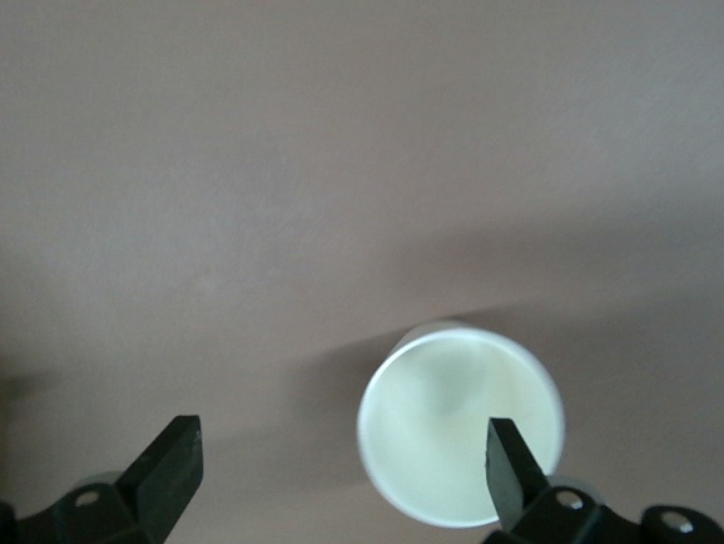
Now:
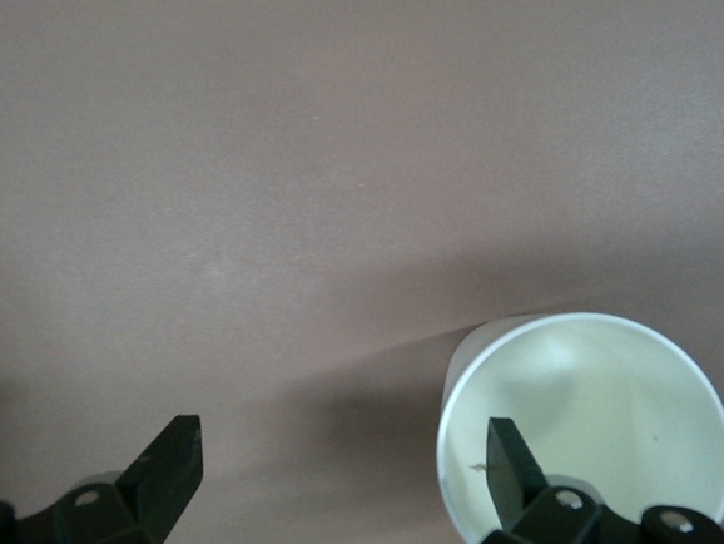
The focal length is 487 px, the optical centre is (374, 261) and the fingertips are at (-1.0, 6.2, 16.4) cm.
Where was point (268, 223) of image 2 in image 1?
[248, 245]
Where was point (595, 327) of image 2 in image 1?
[486, 340]
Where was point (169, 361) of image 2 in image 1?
[172, 355]
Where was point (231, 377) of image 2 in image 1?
[222, 367]
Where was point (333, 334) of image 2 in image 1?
[302, 332]
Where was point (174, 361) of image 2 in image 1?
[176, 355]
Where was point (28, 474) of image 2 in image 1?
[63, 442]
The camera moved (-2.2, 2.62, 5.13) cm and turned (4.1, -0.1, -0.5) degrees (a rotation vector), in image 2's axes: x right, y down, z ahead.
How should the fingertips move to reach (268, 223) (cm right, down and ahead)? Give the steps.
Match in image 1: (248, 245)
Lens distortion: small
Corrected for the turn = (248, 245) rotated by (-4.1, 0.1, 0.5) degrees = (249, 279)
Parallax in y = 279 - 223 = 56 px
Pixels from centre = 279 - 261 = 18 px
Depth = (focal length * move down - pixels from centre * move ahead) / parallax = (487 * 2.62 - 18 * 5.13) / 56 = (1275.94 - 92.34) / 56 = 1183.6 / 56 = 21.1 cm
Right of the camera = (x - centre x) * depth / focal length = (268 - 374) * 21.1 / 487 = -4.6 cm
Down from the camera = (y - centre y) * depth / focal length = (223 - 261) * 21.1 / 487 = -1.6 cm
Offset = (right, down, depth) - fingertips = (-4.6, -1.6, 21.1) - (-1.0, 6.2, 16.4) = (-3.6, -7.8, 4.7) cm
Between the fingers? no
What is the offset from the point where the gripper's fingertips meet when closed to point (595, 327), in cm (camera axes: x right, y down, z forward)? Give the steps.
Match in image 1: (486, 340)
Lens distortion: small
Corrected for the turn = (486, 340) rotated by (-4.1, 0.1, 0.5) degrees = (488, 377)
Parallax in x = 488 - 595 = -107 px
Pixels from centre = 488 - 374 = 114 px
Depth = (focal length * move right - pixels from centre * move ahead) / parallax = (487 * (-2.2) - 114 * 5.13) / (-107) = (-1071.4 - 584.82) / (-107) = -1656.22 / (-107) = 15.5 cm
Right of the camera = (x - centre x) * depth / focal length = (595 - 374) * 15.5 / 487 = 7.0 cm
Down from the camera = (y - centre y) * depth / focal length = (327 - 261) * 15.5 / 487 = 2.1 cm
Offset = (right, down, depth) - fingertips = (7.0, 2.1, 15.5) - (-1.0, 6.2, 16.4) = (8.0, -4.1, -0.9) cm
Between the fingers? no
